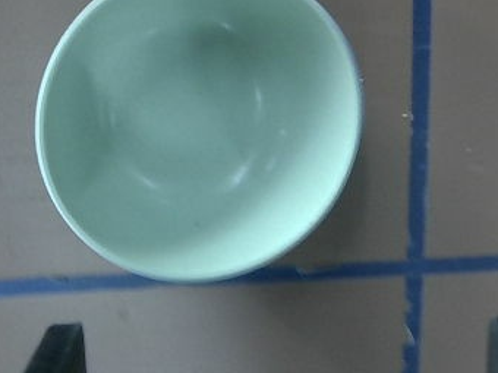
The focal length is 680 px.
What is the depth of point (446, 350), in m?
0.381
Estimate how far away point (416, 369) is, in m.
0.382
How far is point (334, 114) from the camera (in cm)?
31.0
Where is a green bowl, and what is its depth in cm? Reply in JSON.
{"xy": [201, 98], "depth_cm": 34.2}
